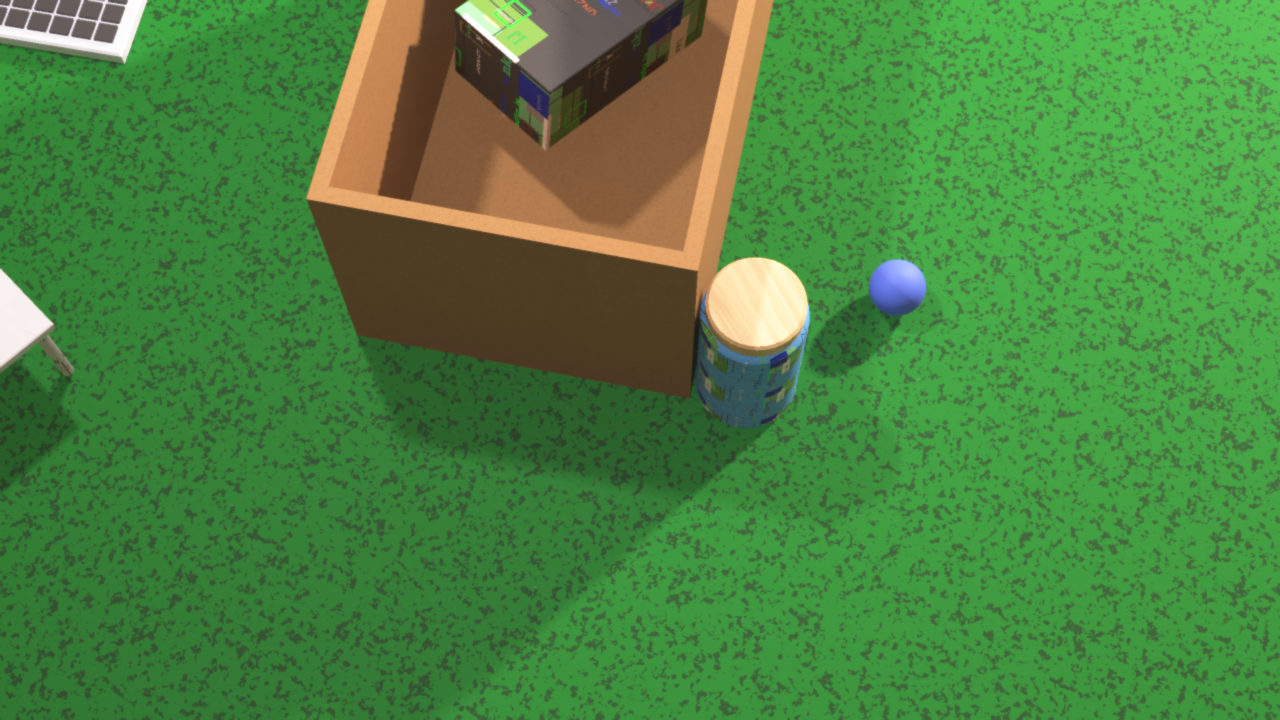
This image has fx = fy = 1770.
Work out how far the surface at 1048,407 is from the camera's viewpoint. Answer in centimetres.
Answer: roughly 133 centimetres
Checking: how far is the surface at 754,17 from my camera right now? Answer in centimetres.
Answer: roughly 124 centimetres
The ball at 897,287 is how far from the jar at 751,342? Answer in centimetres.
Answer: roughly 18 centimetres
Farther one, the surface at 1273,225 or the jar at 751,342?
Answer: the surface at 1273,225
I want to know how far the ball at 897,287 is from the camera. Answer in centimetres.
Answer: roughly 133 centimetres
how far away is the surface at 351,23 from the camera in this shot
Answer in centimetres.
Answer: roughly 147 centimetres
Compute the norm of the vector from the surface at 1043,379 to the surface at 1273,225. Answer in centimetres.
Answer: roughly 23 centimetres
